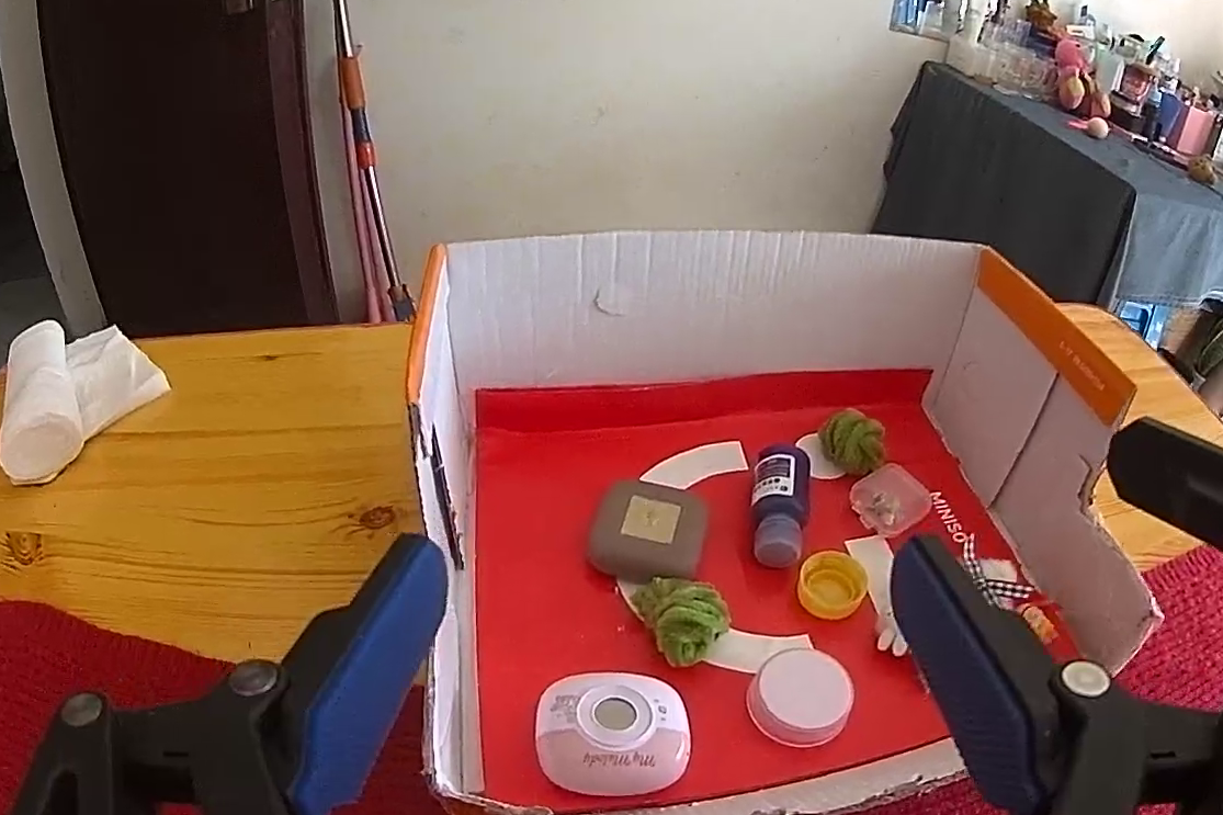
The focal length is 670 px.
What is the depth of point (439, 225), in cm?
134.4
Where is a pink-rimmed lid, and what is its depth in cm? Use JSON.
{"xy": [803, 693], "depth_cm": 22.2}
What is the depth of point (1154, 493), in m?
0.112
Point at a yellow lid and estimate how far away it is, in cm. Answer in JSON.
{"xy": [833, 585], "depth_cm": 27.7}
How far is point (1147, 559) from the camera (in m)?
0.301
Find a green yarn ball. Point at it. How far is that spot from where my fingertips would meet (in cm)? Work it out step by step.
Where the fingertips would meet: pixel (666, 538), depth ≈ 13.1 cm
Green yarn ball: pixel (687, 614), depth ≈ 23.2 cm
Ahead = object depth - fingertip depth = 23.2 - 13.1 = 10.1 cm
Right of the fingertips ≈ 0.7 cm
Down from the fingertips ≈ 5.6 cm
Straight-line distance = √(ahead² + right² + down²) = √(10.1² + 0.7² + 5.6²) = 11.6 cm
